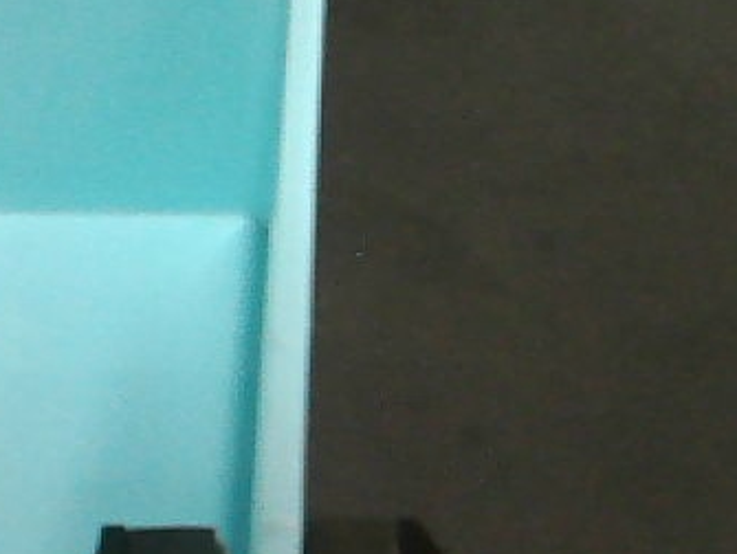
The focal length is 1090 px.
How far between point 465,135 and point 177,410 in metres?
0.474

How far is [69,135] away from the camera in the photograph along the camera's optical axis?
242 mm

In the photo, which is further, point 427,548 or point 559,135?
point 559,135

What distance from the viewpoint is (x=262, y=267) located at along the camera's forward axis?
0.249m

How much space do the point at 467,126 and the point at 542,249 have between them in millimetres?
104

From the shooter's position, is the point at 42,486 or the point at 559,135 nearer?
the point at 42,486

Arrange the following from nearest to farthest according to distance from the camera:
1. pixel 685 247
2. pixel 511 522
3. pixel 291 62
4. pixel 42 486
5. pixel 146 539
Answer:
pixel 146 539, pixel 291 62, pixel 42 486, pixel 511 522, pixel 685 247

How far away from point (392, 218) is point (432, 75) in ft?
0.415

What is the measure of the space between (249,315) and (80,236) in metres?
0.044

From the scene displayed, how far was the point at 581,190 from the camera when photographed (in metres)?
0.655

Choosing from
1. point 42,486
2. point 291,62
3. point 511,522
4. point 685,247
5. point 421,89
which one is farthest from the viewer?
point 421,89

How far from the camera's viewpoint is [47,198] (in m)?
0.248

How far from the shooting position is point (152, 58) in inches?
9.03

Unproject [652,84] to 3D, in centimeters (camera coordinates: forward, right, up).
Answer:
(71.6, 17.6, 12.1)

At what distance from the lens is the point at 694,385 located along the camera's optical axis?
1.877 feet

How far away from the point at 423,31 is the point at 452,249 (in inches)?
7.44

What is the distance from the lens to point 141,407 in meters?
0.229

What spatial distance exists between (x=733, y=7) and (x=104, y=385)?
2.117 ft

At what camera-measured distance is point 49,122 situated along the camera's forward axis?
240 mm

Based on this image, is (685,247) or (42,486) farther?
(685,247)

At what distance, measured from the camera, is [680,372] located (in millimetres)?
577

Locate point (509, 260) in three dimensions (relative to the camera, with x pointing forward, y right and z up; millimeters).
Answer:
(618, 77, 9)

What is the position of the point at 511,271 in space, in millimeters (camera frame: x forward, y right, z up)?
(613, 78, 3)
